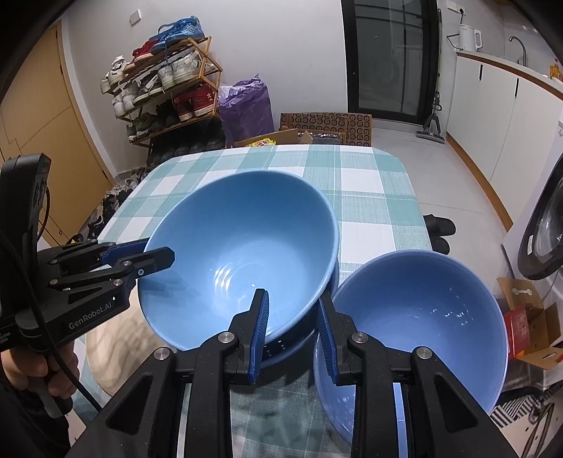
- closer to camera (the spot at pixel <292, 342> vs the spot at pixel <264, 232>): the spot at pixel <292, 342>
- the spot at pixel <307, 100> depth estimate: 0.97 meters
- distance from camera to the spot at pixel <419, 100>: 1.26 meters
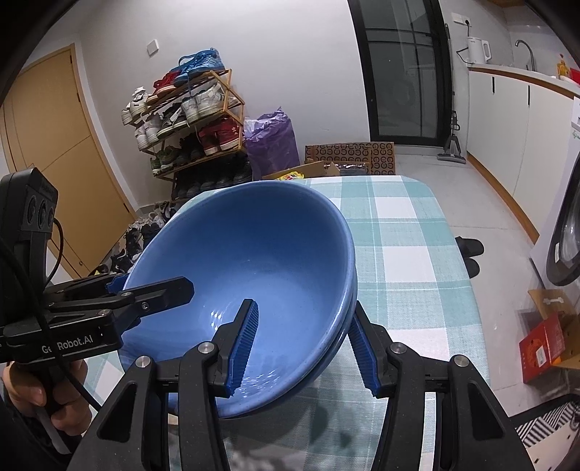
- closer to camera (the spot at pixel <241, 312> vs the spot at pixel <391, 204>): the spot at pixel <241, 312>
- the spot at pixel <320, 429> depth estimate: 0.17 meters
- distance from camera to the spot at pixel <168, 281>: 0.13 meters
